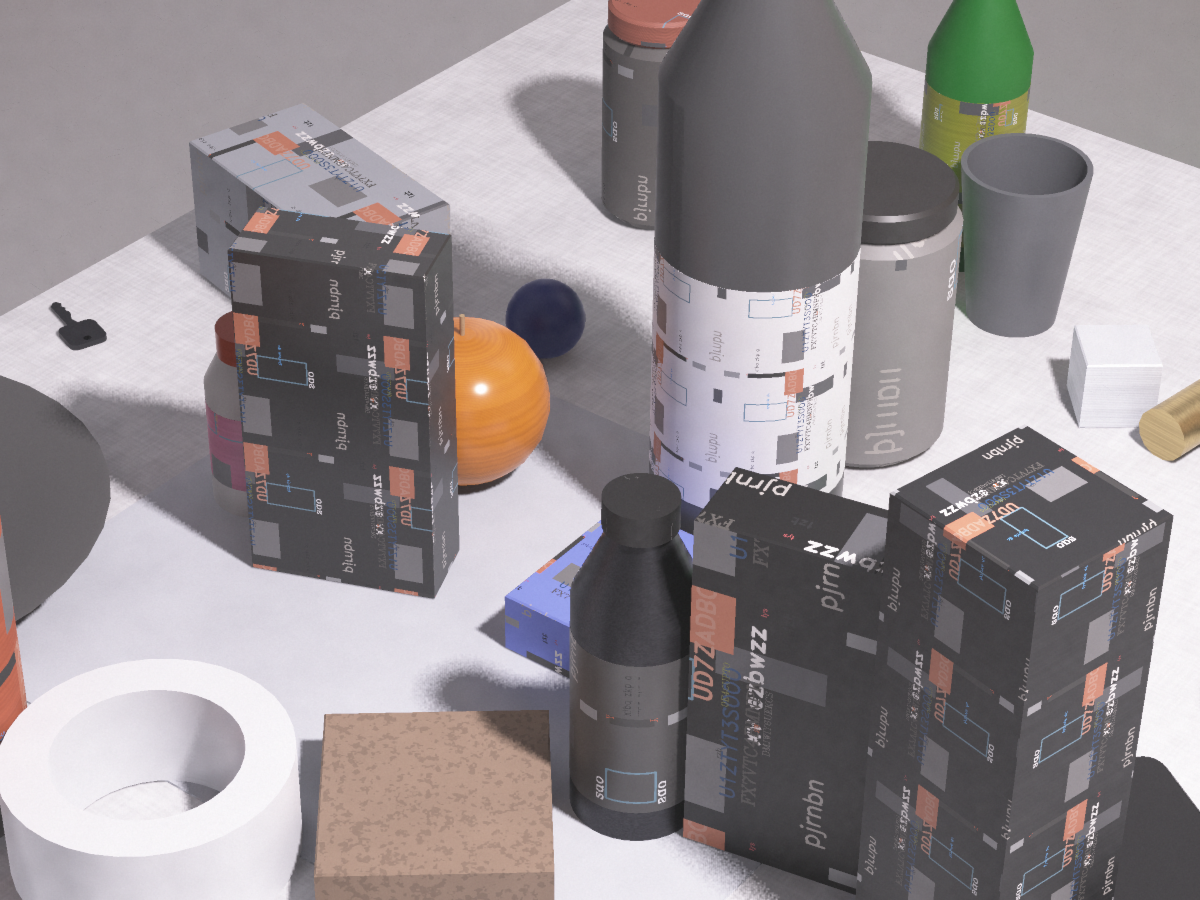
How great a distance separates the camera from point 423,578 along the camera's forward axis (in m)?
1.232

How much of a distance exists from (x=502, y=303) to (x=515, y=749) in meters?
0.374

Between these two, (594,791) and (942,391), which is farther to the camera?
(942,391)

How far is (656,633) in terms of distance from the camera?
3.453 ft

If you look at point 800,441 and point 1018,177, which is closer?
point 800,441

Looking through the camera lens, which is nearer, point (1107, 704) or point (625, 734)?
point (1107, 704)

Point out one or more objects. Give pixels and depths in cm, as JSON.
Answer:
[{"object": "ball", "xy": [546, 317], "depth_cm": 137.2}, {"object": "box", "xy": [347, 399], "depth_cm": 118.7}]

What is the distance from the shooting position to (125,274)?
1461mm

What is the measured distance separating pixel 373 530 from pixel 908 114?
0.528 meters

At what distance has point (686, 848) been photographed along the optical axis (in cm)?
110.9

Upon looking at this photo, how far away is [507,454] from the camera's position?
4.189 ft

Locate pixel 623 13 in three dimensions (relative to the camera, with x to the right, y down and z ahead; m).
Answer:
(0.012, -0.225, 1.438)

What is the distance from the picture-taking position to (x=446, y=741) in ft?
3.697

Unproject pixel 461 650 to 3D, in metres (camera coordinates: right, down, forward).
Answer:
(-0.060, 0.087, 1.209)

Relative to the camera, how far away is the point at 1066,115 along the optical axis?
3015mm

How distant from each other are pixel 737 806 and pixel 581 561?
0.164 metres

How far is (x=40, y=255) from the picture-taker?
2760 mm

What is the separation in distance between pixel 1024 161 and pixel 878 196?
0.608 feet
